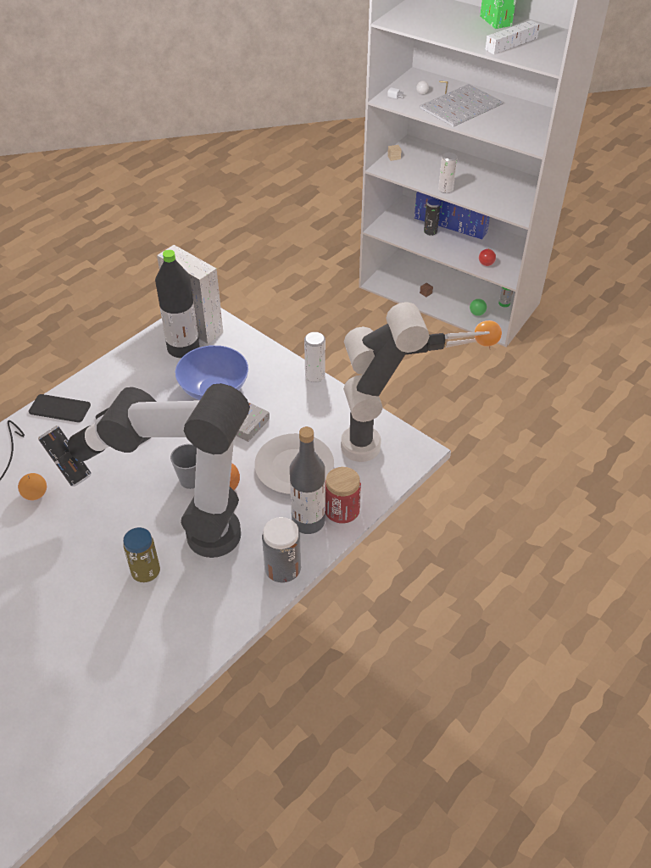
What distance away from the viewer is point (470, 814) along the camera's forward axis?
7.397 ft

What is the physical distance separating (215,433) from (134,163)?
118.81 inches

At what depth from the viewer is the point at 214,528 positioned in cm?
189.6

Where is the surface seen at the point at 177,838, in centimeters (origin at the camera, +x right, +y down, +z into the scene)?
(-36.5, 100.0, 221.3)

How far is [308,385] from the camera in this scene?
2340mm

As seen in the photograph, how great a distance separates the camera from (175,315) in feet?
7.540

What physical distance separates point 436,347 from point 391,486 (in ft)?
1.141

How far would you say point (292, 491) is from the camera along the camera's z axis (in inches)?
76.25

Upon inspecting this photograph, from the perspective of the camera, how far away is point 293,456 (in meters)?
2.170

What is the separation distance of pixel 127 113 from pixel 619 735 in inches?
137.41

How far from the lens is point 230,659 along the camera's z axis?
5.951ft

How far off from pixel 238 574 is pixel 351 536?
0.267 m

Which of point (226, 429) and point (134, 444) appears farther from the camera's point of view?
point (134, 444)

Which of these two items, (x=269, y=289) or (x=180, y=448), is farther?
(x=269, y=289)

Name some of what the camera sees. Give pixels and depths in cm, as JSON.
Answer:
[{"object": "can", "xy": [58, 449], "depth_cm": 196.4}, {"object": "jar", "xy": [141, 554], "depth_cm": 185.4}]

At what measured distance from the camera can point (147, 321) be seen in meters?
3.515

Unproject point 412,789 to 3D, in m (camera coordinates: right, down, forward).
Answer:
(0.223, 0.911, 2.295)

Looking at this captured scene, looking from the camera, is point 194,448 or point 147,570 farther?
point 194,448
